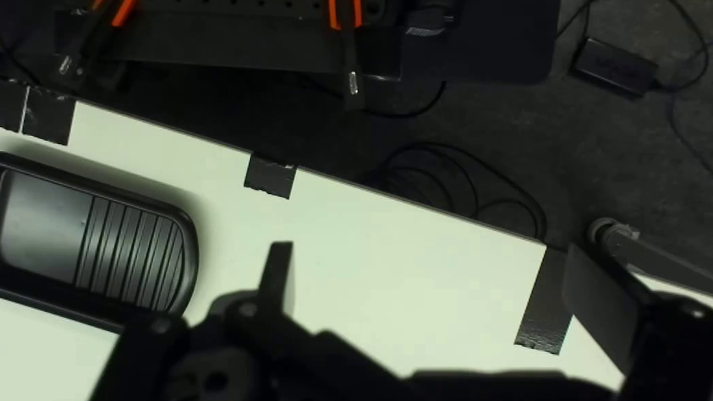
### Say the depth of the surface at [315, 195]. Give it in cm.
52.6 cm

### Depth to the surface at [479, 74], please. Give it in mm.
504 mm

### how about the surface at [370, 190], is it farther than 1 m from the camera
no

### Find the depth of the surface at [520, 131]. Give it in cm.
133.5 cm

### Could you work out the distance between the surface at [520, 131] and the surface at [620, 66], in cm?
28.1 cm

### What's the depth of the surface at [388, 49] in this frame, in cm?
49.9 cm

